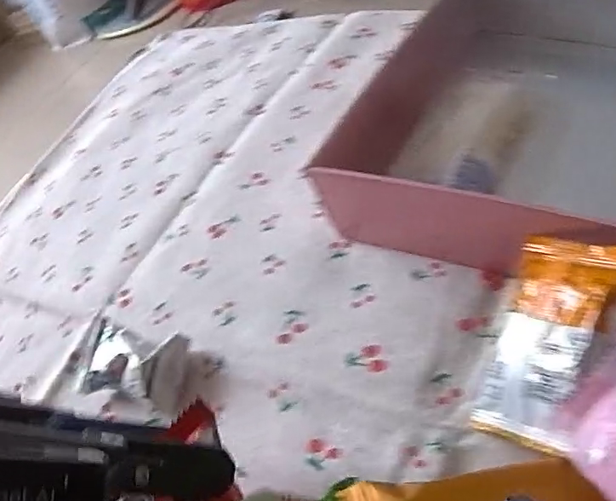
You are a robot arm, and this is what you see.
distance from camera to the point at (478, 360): 23.4 cm
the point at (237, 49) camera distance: 48.9 cm
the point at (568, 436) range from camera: 17.7 cm
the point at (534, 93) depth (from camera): 33.1 cm
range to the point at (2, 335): 35.1 cm
